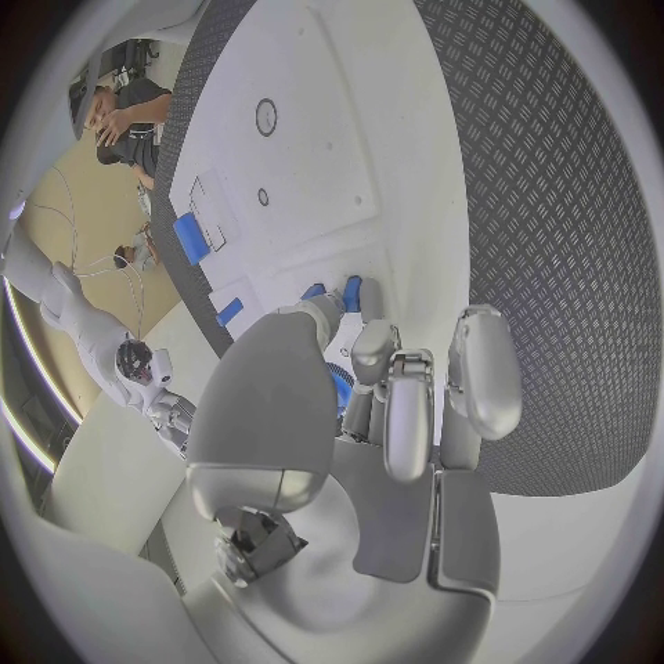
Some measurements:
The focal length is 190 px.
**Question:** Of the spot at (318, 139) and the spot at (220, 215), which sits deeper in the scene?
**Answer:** The spot at (220, 215) is the more distant one.

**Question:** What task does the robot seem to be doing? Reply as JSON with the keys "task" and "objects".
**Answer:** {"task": "handling or assembling small parts on a work surface", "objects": ["ridged round part", "small blocky parts"]}

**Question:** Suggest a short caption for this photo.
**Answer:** Robot hand reaching over a worktable of parts

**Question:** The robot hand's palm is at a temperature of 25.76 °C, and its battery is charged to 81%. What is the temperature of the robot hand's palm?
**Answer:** The robot hand's palm is at 25.76 °C.

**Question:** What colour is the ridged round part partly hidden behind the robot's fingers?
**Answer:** Blue

